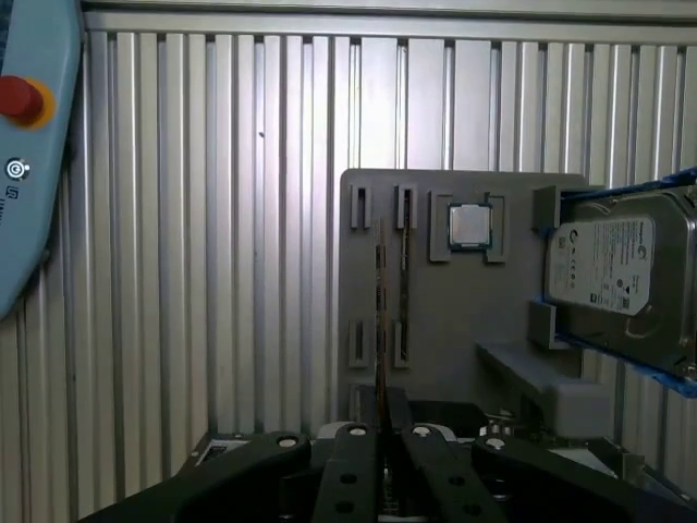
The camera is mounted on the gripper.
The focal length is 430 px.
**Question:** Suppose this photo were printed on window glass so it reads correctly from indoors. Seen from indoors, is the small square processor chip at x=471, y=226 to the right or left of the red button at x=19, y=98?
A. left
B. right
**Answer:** B

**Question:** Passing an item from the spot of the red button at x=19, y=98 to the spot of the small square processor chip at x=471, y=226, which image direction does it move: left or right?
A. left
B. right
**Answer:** B

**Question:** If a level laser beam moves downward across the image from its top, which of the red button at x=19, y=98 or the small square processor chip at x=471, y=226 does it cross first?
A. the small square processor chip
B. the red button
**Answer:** B

